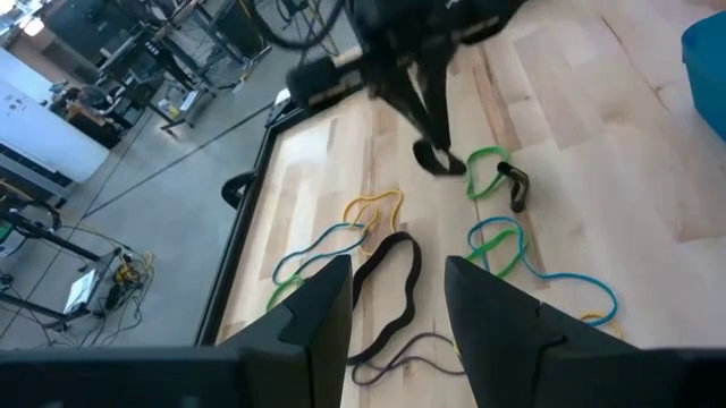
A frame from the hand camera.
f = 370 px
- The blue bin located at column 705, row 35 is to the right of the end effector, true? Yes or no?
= Yes.
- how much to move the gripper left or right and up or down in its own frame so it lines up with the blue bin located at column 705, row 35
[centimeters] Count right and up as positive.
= 23.9, 8.3
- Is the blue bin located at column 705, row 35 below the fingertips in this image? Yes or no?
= No.
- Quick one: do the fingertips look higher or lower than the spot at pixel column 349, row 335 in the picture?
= Higher.
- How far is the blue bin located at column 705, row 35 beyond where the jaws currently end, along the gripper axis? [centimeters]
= 20.1
